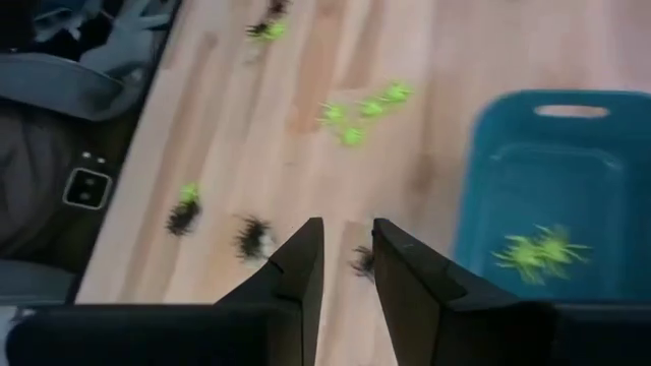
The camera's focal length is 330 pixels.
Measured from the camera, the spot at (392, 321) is 0.087 m away.
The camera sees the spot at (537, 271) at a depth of 0.215 m.
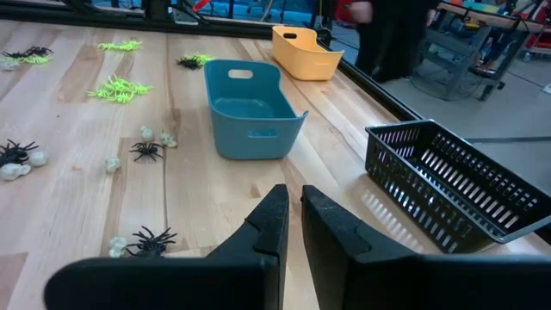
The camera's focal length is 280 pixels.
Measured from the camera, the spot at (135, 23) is 0.670 m away.
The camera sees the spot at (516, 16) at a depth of 2.446 m.
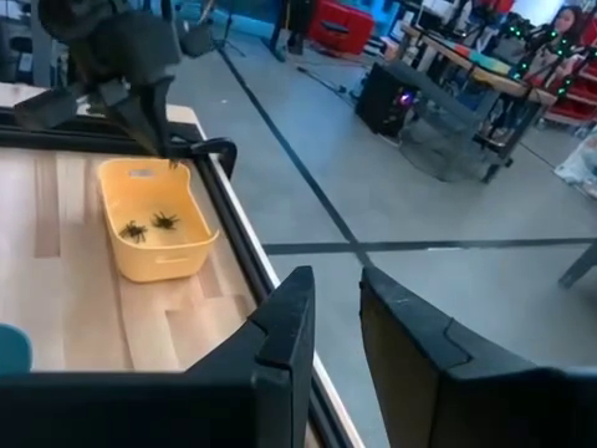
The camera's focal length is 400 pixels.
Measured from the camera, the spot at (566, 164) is 4.171 m away.
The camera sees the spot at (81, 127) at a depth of 0.580 m.
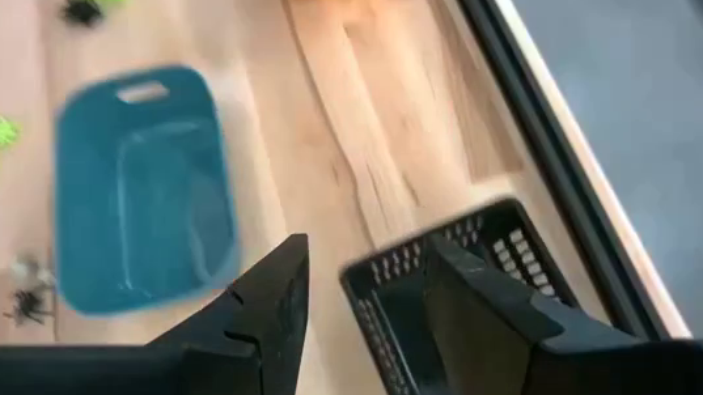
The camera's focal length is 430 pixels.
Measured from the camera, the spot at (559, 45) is 1.272 m away.
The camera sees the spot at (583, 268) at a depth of 0.284 m.
